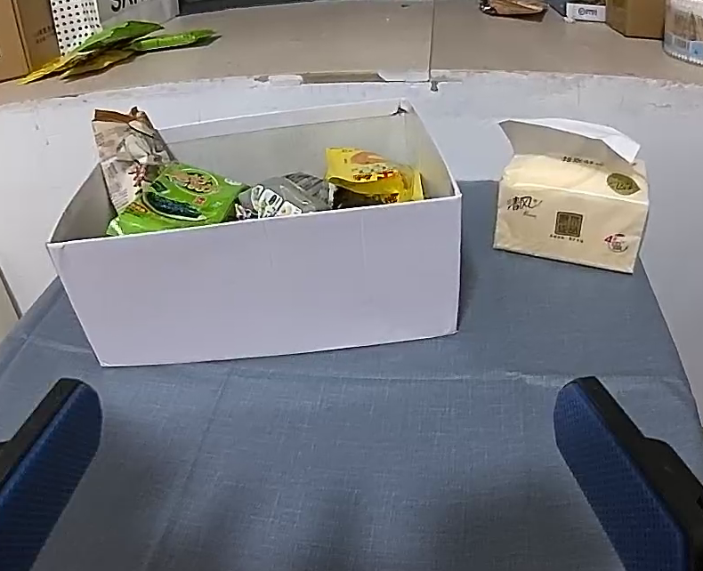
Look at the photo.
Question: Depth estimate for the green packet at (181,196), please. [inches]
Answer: 16.6 in

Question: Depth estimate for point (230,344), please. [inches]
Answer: 15.7 in

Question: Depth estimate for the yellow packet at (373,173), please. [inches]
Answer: 15.8 in

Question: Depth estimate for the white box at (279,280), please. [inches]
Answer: 14.4 in

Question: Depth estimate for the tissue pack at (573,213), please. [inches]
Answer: 17.1 in

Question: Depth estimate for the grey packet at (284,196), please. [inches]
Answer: 16.6 in

